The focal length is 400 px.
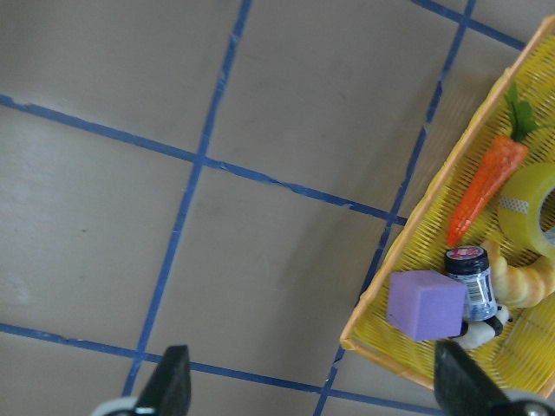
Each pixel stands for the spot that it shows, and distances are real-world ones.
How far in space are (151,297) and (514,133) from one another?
1.531 feet

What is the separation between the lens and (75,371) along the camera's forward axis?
0.458 metres

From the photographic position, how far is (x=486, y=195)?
461mm

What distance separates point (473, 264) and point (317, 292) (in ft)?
0.595

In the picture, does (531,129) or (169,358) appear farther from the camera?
(531,129)

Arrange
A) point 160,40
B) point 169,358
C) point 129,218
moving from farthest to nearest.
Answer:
point 129,218 > point 160,40 > point 169,358

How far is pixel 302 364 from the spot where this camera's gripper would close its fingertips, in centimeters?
37.2

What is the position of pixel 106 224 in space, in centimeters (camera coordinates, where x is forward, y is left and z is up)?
(43.3, 19.1, -2.1)

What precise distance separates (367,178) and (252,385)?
291 mm

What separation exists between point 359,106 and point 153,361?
381mm

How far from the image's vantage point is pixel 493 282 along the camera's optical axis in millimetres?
479

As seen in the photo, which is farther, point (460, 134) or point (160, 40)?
point (460, 134)

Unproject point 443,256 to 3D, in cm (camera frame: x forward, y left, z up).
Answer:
(49.8, -20.0, -6.4)

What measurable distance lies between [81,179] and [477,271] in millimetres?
448

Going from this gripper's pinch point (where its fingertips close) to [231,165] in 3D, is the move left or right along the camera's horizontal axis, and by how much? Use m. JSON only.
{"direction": "left", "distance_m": 0.068}

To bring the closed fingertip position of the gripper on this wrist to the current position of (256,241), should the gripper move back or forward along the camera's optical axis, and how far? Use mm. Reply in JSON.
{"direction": "forward", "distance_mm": 304}

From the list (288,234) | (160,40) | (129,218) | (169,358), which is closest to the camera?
(169,358)

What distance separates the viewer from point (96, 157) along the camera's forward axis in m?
0.418

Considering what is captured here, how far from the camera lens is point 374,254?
1.608 ft

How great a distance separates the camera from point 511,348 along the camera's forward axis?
1.737 ft

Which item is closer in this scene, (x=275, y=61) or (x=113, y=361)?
(x=275, y=61)

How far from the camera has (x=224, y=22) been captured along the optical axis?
1.355 feet

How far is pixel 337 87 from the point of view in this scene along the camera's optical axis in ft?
1.459

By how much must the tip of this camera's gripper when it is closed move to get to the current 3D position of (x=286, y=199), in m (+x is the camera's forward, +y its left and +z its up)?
(0.300, 0.006, 0.066)

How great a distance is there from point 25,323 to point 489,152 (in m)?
0.554

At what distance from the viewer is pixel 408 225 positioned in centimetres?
44.2

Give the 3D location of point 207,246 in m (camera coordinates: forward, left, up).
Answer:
(0.455, 0.085, -0.047)
